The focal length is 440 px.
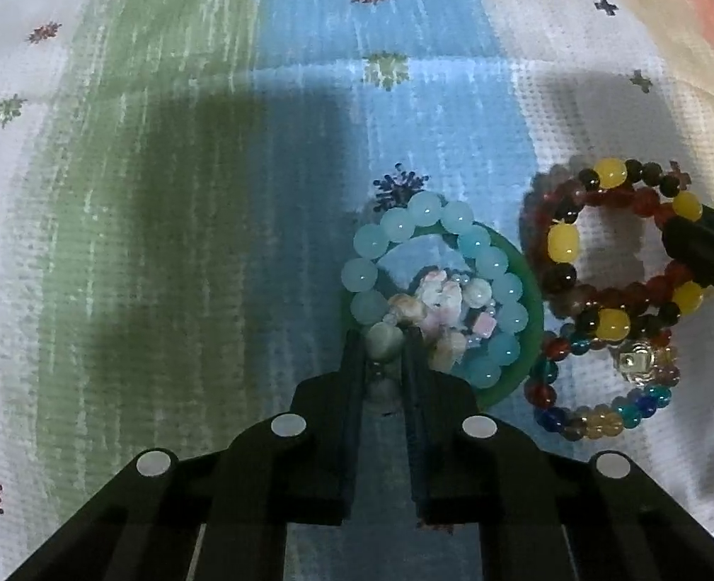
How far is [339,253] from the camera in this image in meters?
0.15

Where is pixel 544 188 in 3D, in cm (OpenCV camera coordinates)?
(7.6, -4.0, 16.1)

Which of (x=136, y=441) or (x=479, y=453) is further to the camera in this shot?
(x=136, y=441)

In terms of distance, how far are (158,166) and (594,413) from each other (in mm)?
194

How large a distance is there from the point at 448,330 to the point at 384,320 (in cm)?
2.5

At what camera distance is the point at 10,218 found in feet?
0.46

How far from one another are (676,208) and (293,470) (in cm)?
16.6

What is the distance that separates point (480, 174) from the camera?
161 mm

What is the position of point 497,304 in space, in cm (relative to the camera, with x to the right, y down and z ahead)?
(5.0, 0.6, 15.1)

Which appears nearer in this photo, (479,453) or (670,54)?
(479,453)

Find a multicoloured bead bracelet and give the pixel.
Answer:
(601, 415)

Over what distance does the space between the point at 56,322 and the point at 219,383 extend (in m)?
0.07

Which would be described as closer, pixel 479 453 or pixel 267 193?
pixel 479 453

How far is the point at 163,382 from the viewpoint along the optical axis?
13.5 centimetres

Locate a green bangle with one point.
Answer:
(521,269)

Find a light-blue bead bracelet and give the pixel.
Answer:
[424, 213]

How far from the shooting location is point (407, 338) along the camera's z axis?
120 millimetres

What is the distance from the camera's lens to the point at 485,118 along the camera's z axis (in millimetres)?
167

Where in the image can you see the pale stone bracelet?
[448,308]

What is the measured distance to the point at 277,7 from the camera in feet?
0.58

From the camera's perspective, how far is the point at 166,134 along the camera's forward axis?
0.516 ft
